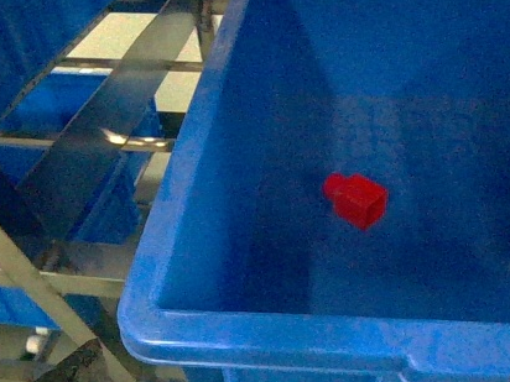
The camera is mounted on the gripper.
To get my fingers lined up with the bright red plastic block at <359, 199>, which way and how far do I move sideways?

right: 2.7in

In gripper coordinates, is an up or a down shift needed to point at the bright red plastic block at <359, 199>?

down

